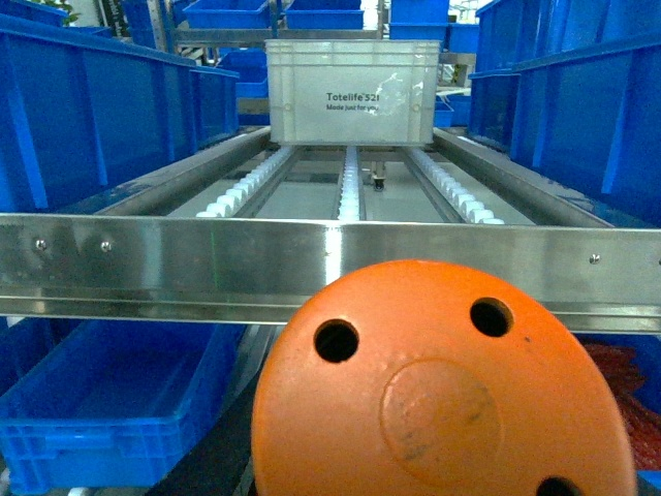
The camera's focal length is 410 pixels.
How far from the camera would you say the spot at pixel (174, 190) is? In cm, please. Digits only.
51.7

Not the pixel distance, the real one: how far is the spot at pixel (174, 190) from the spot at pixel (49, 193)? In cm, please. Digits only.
14.1

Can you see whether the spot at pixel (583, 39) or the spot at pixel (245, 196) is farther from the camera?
spot at pixel (583, 39)

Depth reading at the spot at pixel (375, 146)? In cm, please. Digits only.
100.1

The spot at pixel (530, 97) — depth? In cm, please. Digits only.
68.1

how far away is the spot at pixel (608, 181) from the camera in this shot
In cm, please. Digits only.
46.2

